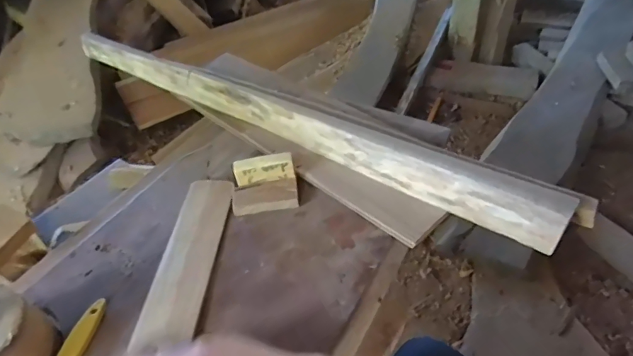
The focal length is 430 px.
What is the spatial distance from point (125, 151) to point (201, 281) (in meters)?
1.597

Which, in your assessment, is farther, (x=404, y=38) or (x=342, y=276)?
(x=404, y=38)

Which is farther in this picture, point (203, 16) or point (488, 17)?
point (203, 16)

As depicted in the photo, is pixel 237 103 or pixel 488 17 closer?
pixel 237 103

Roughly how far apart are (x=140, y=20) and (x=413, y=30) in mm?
1329

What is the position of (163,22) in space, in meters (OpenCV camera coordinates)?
(-0.766, -0.778, 2.192)

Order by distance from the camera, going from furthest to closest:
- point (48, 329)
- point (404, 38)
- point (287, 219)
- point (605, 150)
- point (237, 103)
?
point (404, 38), point (605, 150), point (237, 103), point (287, 219), point (48, 329)

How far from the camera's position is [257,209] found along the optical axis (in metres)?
0.545

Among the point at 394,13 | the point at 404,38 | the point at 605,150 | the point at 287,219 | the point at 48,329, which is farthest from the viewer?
the point at 394,13

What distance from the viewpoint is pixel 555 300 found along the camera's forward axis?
46.78 inches

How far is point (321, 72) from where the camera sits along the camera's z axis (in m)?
1.979

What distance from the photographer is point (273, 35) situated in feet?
8.347

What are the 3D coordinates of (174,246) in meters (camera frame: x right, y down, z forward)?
(-0.169, 0.081, 0.520)

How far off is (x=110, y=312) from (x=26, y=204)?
47.20 inches

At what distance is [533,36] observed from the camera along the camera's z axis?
83.45 inches

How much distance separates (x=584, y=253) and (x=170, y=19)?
2.061m

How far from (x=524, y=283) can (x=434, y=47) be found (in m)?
1.182

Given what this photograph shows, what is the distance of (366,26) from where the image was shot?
2182 millimetres

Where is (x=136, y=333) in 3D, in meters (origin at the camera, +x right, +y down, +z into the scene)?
(-0.183, 0.157, 0.445)

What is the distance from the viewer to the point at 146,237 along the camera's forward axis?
0.538 meters

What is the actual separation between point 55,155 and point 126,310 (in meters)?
1.280

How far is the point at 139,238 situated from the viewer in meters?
0.538

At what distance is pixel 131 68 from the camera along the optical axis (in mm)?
785
